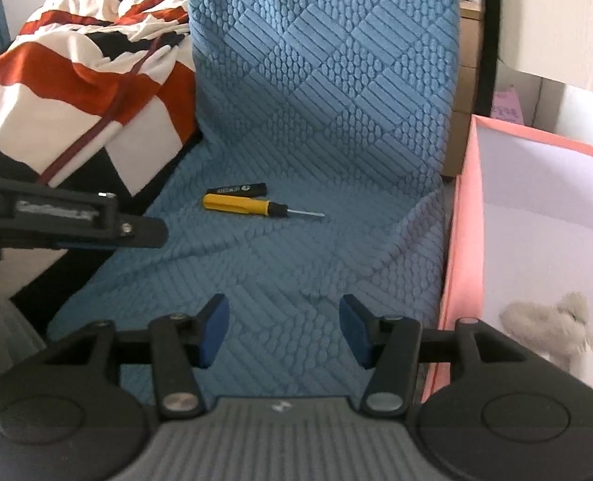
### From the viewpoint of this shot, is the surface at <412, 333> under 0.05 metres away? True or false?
False

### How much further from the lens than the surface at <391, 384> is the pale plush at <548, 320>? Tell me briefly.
Estimated 0.17 metres.

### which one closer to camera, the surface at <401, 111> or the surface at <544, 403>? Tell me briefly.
The surface at <544, 403> is closer to the camera.

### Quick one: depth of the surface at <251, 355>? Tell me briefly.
Its depth is about 0.28 metres.

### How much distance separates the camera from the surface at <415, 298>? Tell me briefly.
Somewhere near 0.32 metres.

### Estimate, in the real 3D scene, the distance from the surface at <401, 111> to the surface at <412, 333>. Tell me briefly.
roughly 0.31 metres

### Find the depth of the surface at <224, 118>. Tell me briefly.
I'd estimate 0.43 metres.

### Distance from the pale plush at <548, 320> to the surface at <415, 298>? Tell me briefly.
Around 0.13 metres, point to point.

